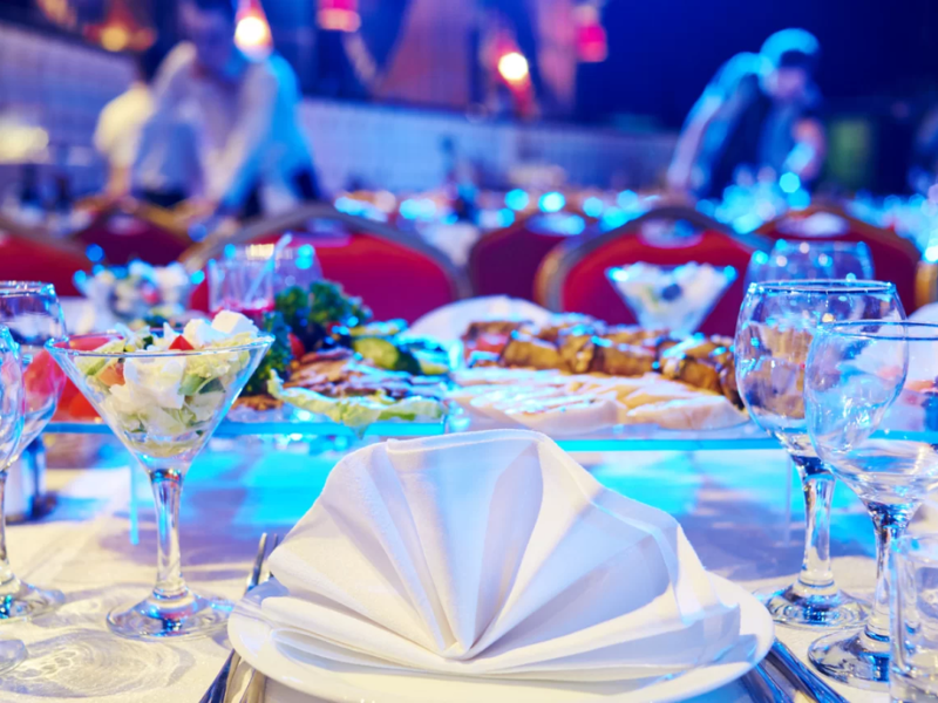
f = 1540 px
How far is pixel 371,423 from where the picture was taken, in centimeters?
I'd say 99.1 centimeters.
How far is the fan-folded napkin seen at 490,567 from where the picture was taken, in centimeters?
I'd say 76.4 centimeters.
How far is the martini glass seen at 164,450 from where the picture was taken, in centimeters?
I'd say 87.3 centimeters.
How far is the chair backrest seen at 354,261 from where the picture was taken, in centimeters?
I'd say 203.3 centimeters.
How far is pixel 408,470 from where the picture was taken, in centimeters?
I'd say 77.5 centimeters.
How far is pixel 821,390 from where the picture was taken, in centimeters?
I'd say 78.8 centimeters.
